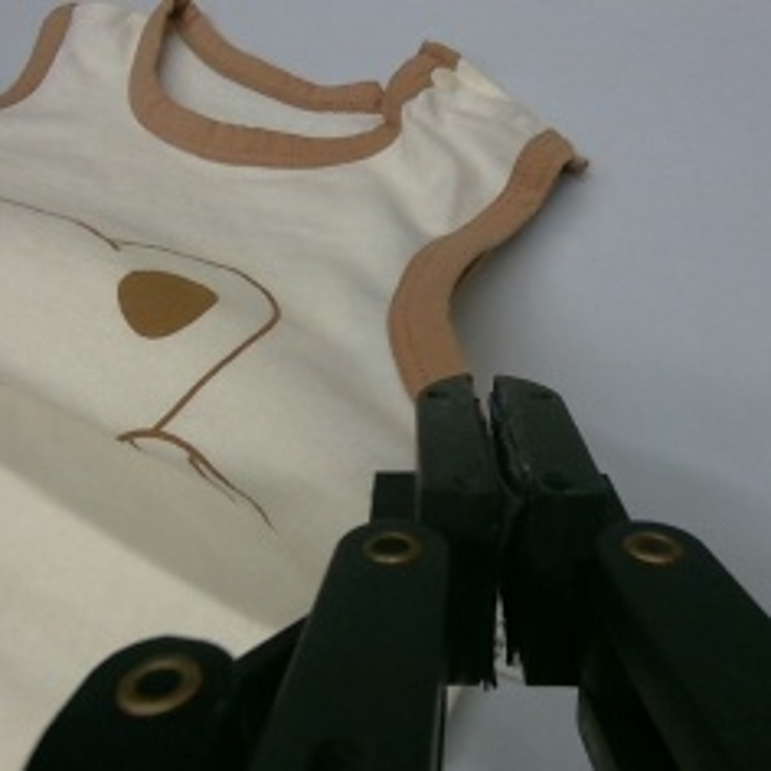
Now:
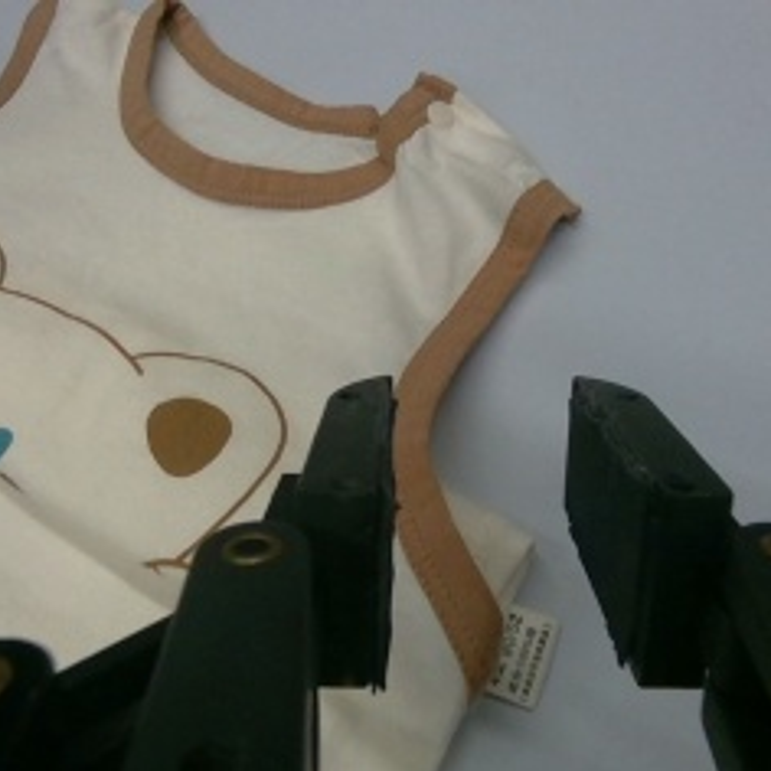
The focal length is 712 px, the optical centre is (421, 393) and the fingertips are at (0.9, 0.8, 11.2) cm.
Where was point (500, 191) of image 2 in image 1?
[507, 140]
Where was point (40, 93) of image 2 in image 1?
[57, 88]
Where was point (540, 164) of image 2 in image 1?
[547, 117]
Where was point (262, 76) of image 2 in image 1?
[268, 63]
